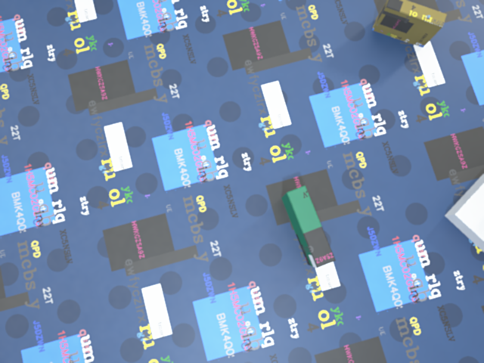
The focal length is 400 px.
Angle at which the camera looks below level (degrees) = 82
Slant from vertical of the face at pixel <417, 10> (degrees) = 90
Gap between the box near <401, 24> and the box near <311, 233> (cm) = 19.1
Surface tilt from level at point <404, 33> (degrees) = 90
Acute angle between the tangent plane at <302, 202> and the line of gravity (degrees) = 90
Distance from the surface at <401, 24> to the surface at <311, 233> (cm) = 22.9
